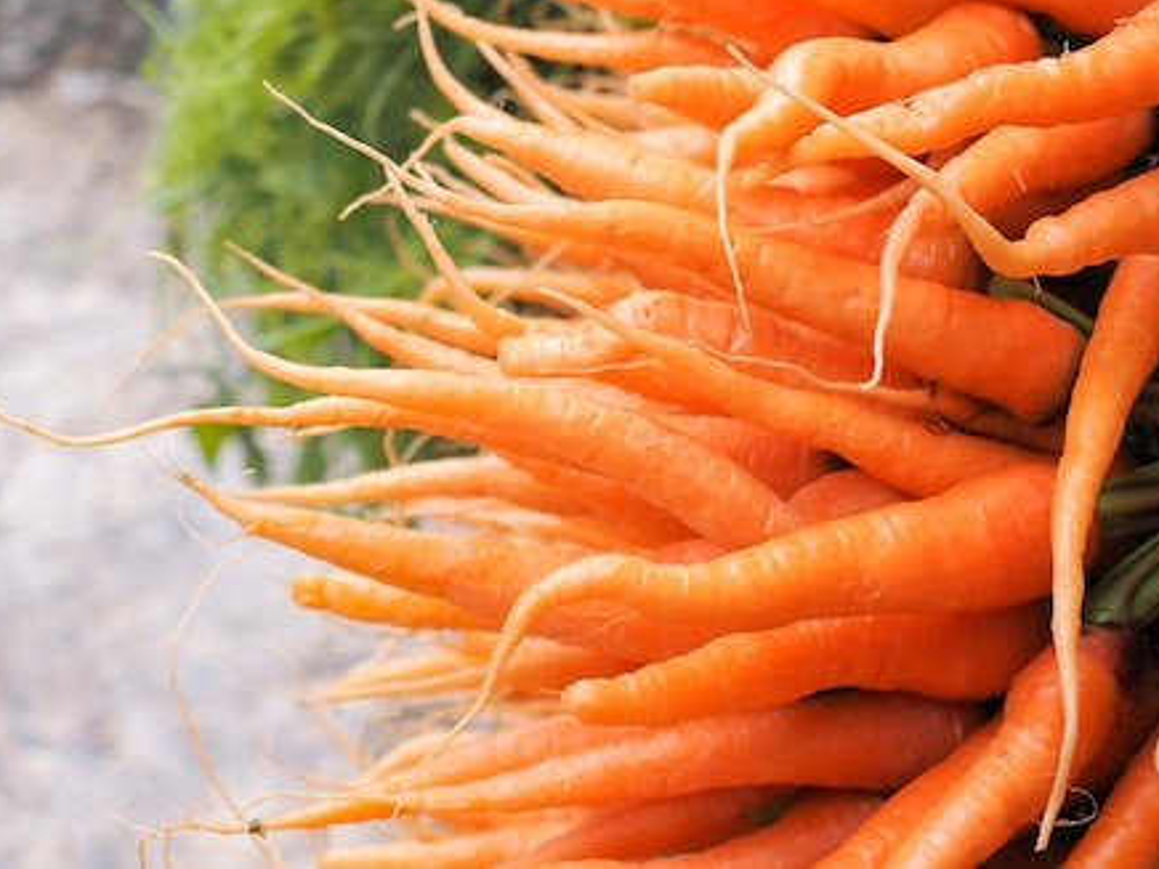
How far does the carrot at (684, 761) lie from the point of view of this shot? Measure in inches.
24.6 inches
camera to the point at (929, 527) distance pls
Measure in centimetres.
59.7 centimetres
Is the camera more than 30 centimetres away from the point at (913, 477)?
Yes
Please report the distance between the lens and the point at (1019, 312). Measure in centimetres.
61.6 centimetres
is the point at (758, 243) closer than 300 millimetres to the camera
No
